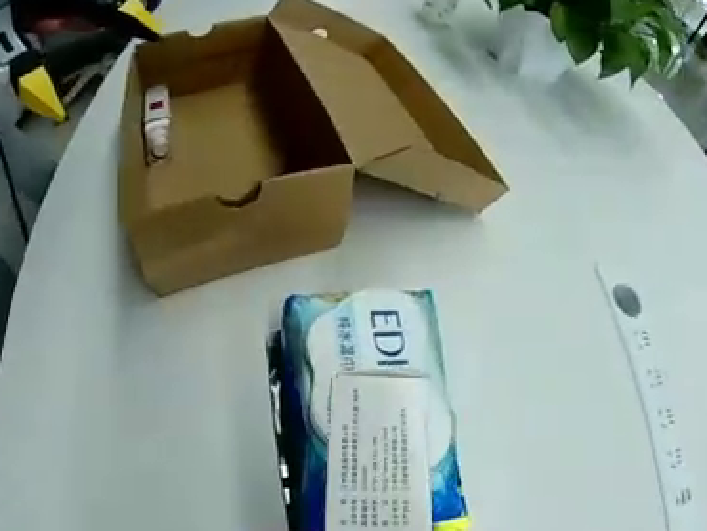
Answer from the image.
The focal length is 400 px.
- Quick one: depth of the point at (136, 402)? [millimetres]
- 241 mm
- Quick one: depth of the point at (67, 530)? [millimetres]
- 181 mm
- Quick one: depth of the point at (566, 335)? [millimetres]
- 319 mm
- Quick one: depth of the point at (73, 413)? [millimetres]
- 228 mm
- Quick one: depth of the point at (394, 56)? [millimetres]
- 464 mm
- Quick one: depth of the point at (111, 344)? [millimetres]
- 262 mm
